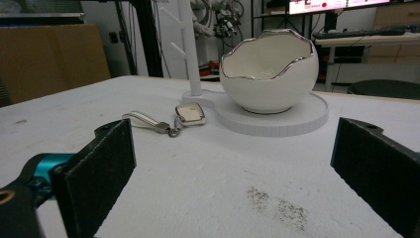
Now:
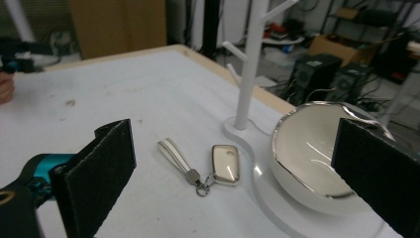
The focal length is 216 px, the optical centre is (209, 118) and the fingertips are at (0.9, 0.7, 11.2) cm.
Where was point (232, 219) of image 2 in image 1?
[206, 140]
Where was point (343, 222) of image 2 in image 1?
[299, 111]
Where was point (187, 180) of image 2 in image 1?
[158, 132]
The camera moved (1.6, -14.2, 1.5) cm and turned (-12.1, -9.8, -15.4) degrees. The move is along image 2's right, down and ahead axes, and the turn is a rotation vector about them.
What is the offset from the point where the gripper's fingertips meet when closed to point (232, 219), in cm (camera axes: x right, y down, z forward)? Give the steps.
Match in image 1: (206, 140)
Lens distortion: small
Without the rotation = (206, 140) rotated by (12.1, 9.8, 15.4) degrees = (243, 98)
Shift in y = 98 - 219 = -121 px
Pixels from centre = 98 - 118 = -20 px
Depth = (focal length * move down - pixels from centre * move ahead) / shift = (216 * (-14.2) - (-20) * 1.5) / (-121) = (-3067.2 - (-30)) / (-121) = -3037.2 / (-121) = 25.1 cm
Right of the camera = (x - centre x) * depth / focal length = (232 - 209) * 25.1 / 216 = 2.7 cm
Down from the camera = (y - centre y) * depth / focal length = (219 - 118) * 25.1 / 216 = 11.7 cm
From the fingertips = (right, down, depth) - fingertips = (2.7, 11.7, 25.1) - (0.9, 0.7, 11.2) = (1.8, 11.0, 13.9) cm
Would closing now pinch that exact spot? no
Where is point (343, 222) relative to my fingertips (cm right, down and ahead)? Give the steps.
Match in image 1: (299, 111)
Lens distortion: small
Without the rotation = (299, 111) rotated by (12.1, 9.8, 15.4) degrees = (353, 95)
Shift in y = 95 - 222 = -127 px
Pixels from centre = 95 - 118 = -23 px
Depth = (focal length * move down - pixels from centre * move ahead) / shift = (216 * (-14.2) - (-23) * 1.5) / (-127) = (-3067.2 - (-34.5)) / (-127) = -3032.7 / (-127) = 23.9 cm
Right of the camera = (x - centre x) * depth / focal length = (343 - 209) * 23.9 / 216 = 14.8 cm
Down from the camera = (y - centre y) * depth / focal length = (222 - 118) * 23.9 / 216 = 11.5 cm
From the fingertips = (right, down, depth) - fingertips = (14.8, 11.5, 23.9) - (0.9, 0.7, 11.2) = (13.9, 10.8, 12.7) cm
Would closing now pinch that exact spot? no
